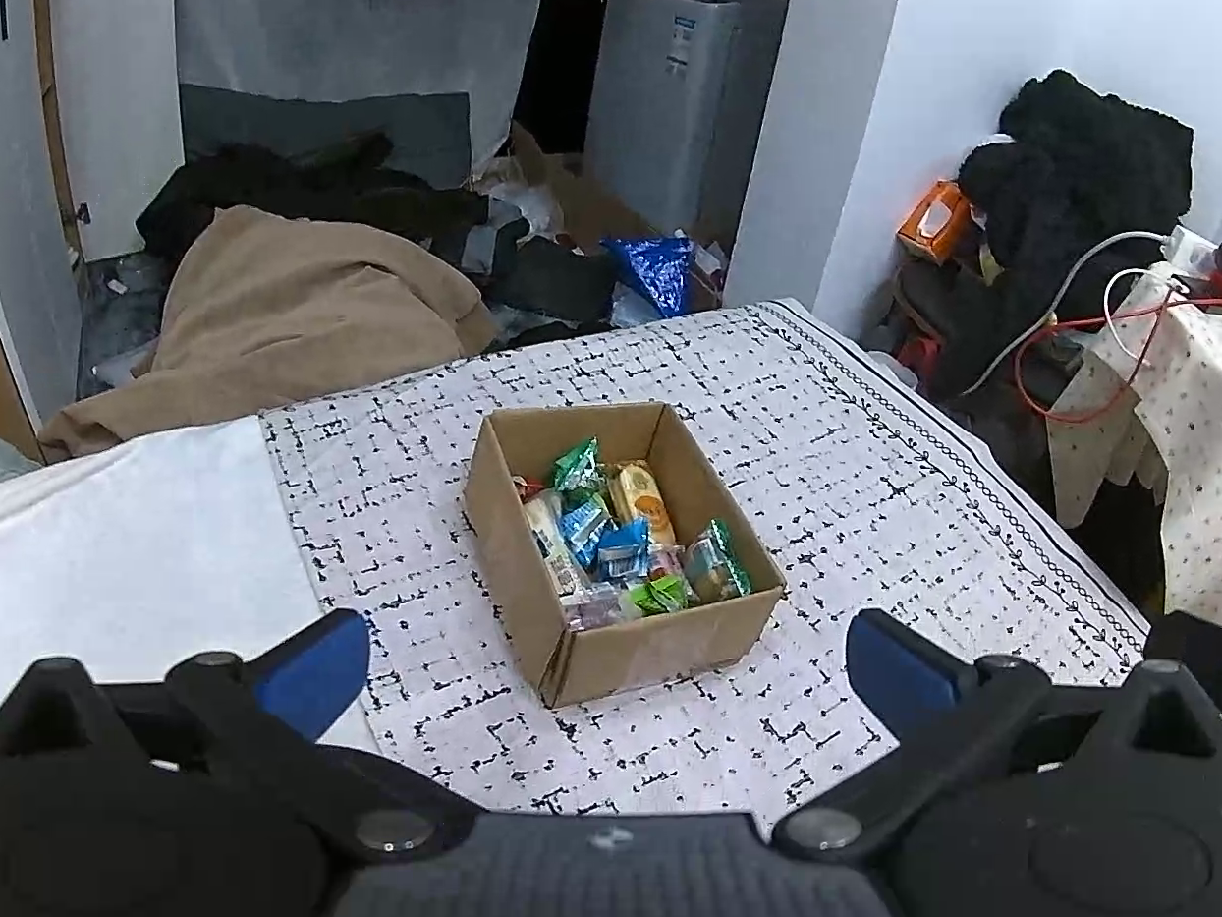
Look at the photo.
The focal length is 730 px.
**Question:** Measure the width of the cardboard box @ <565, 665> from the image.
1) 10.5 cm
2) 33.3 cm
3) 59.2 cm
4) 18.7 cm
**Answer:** 4

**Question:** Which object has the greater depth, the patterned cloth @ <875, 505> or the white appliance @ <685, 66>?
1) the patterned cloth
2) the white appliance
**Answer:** 2

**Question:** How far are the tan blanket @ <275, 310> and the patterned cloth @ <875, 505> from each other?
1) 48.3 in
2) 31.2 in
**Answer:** 2

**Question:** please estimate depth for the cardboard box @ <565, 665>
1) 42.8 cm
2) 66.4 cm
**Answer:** 1

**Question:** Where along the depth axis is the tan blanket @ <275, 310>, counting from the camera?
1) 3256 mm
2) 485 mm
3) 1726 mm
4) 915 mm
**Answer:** 4

